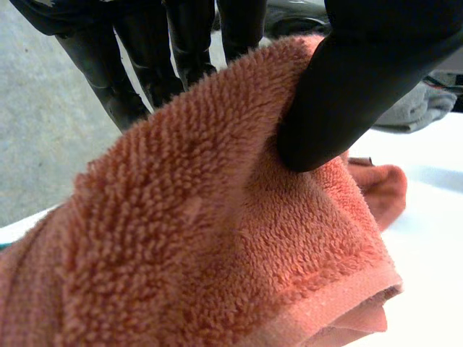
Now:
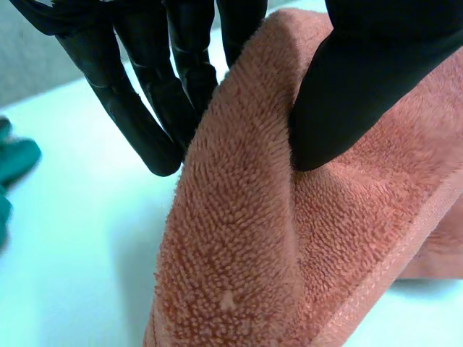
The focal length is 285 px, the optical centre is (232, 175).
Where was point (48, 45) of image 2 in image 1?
[59, 170]
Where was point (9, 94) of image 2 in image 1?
[21, 209]
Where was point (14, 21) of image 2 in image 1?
[36, 155]
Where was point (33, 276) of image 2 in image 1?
out of view
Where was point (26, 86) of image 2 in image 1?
[36, 202]
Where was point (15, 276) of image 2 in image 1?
out of view
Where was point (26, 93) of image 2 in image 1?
[35, 208]
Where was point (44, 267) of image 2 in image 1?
out of view
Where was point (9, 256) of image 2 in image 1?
out of view
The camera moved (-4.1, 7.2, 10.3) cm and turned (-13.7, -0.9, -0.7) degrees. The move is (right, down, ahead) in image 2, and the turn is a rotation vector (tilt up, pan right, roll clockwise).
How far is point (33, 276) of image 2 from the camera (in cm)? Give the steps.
Match in image 1: out of view, so can't triangulate
Depth by eye ≈ 21.6 cm
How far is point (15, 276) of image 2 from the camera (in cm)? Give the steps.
Match in image 1: out of view, so can't triangulate
Depth by eye ≈ 21.7 cm
